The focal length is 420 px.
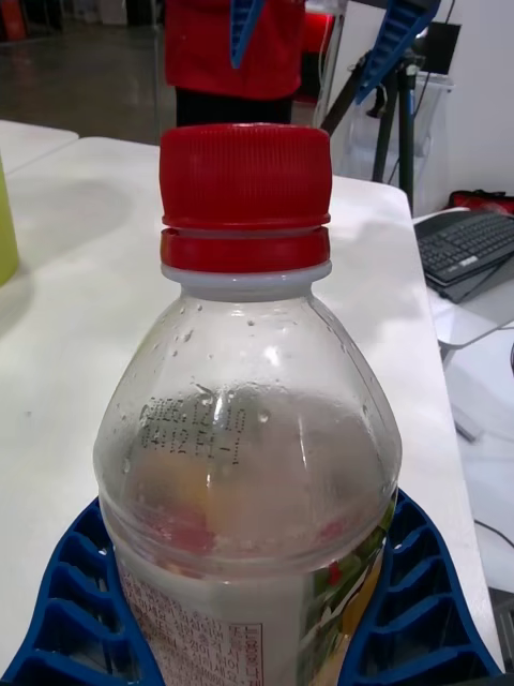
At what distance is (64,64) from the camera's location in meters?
4.397

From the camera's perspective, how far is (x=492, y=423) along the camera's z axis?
1.407 metres

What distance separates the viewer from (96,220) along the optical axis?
0.530 meters

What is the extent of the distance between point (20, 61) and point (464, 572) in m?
5.778

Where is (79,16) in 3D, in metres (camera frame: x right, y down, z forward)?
(-2.221, -4.148, 5.268)

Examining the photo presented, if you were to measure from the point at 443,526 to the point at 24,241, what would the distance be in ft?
1.619

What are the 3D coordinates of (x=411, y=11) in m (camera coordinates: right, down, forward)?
(0.119, -0.255, 0.319)

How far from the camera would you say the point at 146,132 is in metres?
3.067

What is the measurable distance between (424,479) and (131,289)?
12.42 inches

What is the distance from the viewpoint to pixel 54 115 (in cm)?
321.2

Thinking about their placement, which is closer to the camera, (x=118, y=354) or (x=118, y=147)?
(x=118, y=354)

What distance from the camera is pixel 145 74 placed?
432.7 cm

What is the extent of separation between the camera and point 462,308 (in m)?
0.782

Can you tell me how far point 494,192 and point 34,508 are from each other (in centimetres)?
267.8

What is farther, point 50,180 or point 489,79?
point 489,79

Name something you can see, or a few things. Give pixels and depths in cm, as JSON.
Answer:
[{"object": "black keyboard", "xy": [471, 248], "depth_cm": 88.9}, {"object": "dark shiny floor", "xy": [75, 87], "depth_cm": 381.4}]

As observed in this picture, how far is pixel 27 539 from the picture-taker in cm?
23.5

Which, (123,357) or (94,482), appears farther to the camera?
(123,357)
